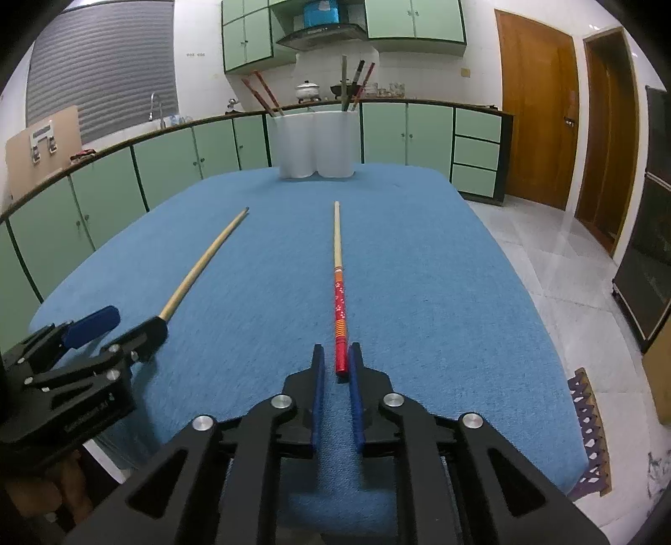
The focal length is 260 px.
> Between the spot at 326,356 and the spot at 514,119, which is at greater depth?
the spot at 514,119
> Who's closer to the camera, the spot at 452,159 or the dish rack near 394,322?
no dish rack in this image
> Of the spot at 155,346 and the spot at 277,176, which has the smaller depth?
the spot at 155,346
